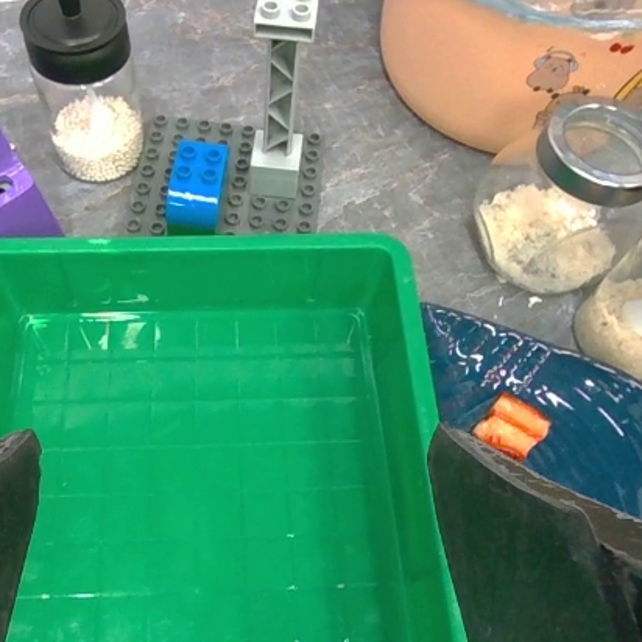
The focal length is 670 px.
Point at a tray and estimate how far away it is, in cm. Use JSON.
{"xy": [236, 606], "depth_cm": 34.7}
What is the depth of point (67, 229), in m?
0.45
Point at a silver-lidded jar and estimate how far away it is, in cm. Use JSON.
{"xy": [561, 204], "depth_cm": 37.3}
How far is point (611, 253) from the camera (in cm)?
40.4
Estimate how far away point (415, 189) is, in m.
0.48
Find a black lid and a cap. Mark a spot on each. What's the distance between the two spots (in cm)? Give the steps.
Black lid: pixel (70, 19), depth ~ 38.4 cm
Cap: pixel (603, 144), depth ~ 36.6 cm
Difference in the image plane ~ 30.7 cm
Depth difference = 38.4 - 36.6 = 1.8 cm
Straight-line distance = sqrt(difference in the image plane**2 + depth difference**2) = sqrt(30.7**2 + 1.8**2) = 30.8 cm
